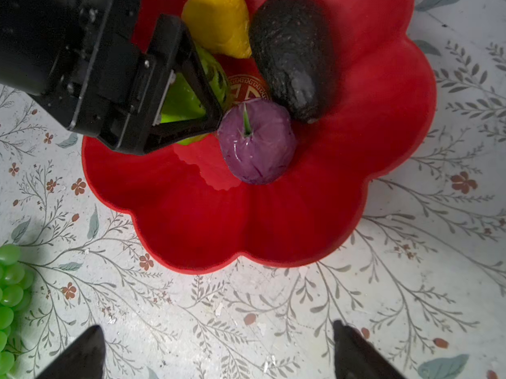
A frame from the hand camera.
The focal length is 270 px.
Operator question: how far should I jog the arm left/right and up/down to center on the small purple fruit? (Unit: millimetres)
Right by 27mm and up by 29mm
Would moving the gripper 250mm in its pointing direction leave it still before the fruit bowl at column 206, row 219? (yes/no)
No
Is the fruit bowl left or right of the gripper, and by how much? (Unit: millimetres)
Left by 10mm
Give the along-axis distance from the fingertip plane to the small purple fruit. (Unit: millimetres)
116mm
